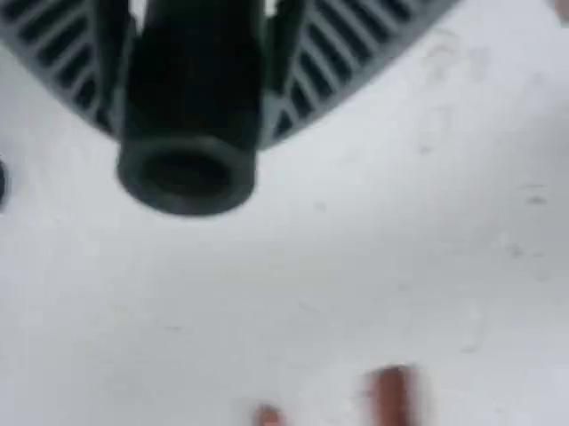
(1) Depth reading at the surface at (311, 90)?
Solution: The camera depth at the surface at (311, 90) is 7.9 centimetres.
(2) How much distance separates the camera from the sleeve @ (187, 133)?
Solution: From the viewpoint of this photo, the sleeve @ (187, 133) is 7.3 centimetres away.
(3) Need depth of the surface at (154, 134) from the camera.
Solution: From where the picture was taken, the surface at (154, 134) is about 7.3 centimetres away.
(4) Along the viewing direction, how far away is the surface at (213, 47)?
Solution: The range from the camera to the surface at (213, 47) is 7.8 centimetres.
